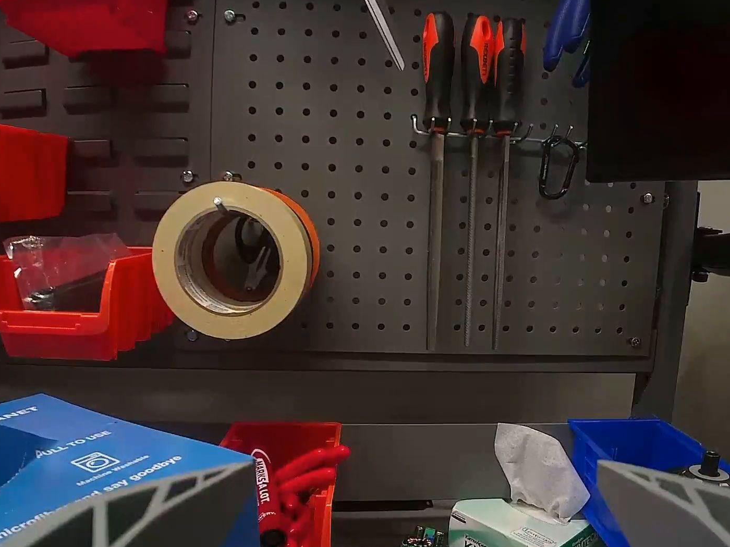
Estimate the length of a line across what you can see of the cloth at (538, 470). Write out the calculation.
True size ~ 7.5 cm
Opposite edges: (526, 504), (552, 437)
Size in pixels = sqrt((552 - 526)**2 + (504 - 437)**2) = 72 px
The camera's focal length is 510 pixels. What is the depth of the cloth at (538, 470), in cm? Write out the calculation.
Distance from the camera = focal length * true size / size in pixels = 510 * 7.5 / 72 = 53.1 cm
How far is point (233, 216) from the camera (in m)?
0.391
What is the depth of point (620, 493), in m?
0.095
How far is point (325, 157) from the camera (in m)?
0.473
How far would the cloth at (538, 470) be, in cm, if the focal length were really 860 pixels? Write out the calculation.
Distance from the camera = focal length * true size / size in pixels = 860 * 7.5 / 72 = 89.6 cm
